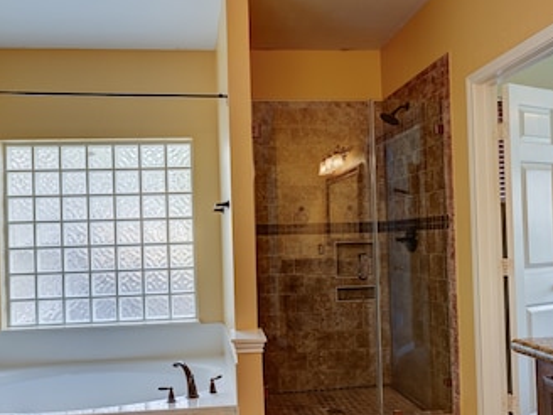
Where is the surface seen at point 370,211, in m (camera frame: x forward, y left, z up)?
(3.78, -0.69, -0.04)

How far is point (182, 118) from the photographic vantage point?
3817mm

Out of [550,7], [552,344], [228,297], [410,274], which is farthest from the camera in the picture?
[410,274]

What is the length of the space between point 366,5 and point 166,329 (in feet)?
8.55

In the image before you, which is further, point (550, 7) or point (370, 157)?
point (370, 157)

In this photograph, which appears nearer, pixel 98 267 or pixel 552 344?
pixel 552 344

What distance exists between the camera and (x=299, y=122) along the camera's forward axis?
12.5 feet

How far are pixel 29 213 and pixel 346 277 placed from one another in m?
2.46

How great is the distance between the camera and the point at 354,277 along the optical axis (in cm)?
382

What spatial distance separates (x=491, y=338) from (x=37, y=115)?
3379 millimetres

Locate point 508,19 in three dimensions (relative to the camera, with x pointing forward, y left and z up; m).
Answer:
(2.49, -1.08, 0.88)

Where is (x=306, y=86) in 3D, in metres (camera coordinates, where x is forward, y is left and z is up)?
(3.96, -0.22, 0.93)

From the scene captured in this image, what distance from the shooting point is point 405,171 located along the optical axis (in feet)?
11.8

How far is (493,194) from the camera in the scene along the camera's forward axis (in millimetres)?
2746

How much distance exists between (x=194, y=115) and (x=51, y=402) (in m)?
2.29

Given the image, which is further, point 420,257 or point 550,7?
point 420,257

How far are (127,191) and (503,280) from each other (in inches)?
104

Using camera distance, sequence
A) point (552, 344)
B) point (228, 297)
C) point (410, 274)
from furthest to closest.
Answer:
point (410, 274) > point (228, 297) > point (552, 344)

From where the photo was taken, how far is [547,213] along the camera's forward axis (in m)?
2.87

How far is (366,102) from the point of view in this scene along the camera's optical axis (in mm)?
3952

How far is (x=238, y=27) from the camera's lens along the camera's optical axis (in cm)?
273

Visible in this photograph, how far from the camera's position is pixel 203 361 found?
3.49 meters

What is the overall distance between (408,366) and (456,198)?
132cm
